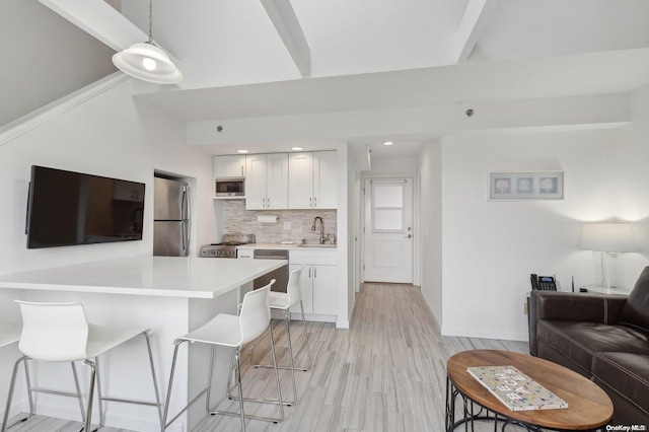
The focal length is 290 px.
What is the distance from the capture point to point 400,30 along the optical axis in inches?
87.7

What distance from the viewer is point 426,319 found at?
382cm

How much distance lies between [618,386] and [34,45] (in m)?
4.75

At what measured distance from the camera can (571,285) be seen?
10.1 feet

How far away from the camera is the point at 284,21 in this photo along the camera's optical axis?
190 centimetres

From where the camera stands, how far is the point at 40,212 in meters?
2.00

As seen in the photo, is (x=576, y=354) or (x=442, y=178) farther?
(x=442, y=178)

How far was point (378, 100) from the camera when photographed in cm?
296

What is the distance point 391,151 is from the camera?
5195 mm

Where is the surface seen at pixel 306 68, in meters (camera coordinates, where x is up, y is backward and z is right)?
(1.19, -2.37, -0.14)

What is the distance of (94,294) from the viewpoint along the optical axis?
188cm

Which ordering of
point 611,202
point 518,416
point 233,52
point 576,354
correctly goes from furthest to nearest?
point 611,202 → point 233,52 → point 576,354 → point 518,416

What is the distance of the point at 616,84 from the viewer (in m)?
2.62

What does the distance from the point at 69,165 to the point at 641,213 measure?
491 centimetres

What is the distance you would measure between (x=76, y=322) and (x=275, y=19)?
196 cm

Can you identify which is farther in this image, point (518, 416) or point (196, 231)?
point (196, 231)

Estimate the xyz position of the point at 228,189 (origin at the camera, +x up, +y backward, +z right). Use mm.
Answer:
(384, -4199, -1371)

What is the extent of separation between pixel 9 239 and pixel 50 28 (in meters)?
1.96

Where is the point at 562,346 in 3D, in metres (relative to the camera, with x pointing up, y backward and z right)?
(-0.93, -2.09, 1.69)

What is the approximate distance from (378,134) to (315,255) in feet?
5.32

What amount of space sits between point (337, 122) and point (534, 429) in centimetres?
296

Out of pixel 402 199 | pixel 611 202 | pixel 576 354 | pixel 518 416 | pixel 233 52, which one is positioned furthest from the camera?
pixel 402 199

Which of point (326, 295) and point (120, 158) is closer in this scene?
point (120, 158)
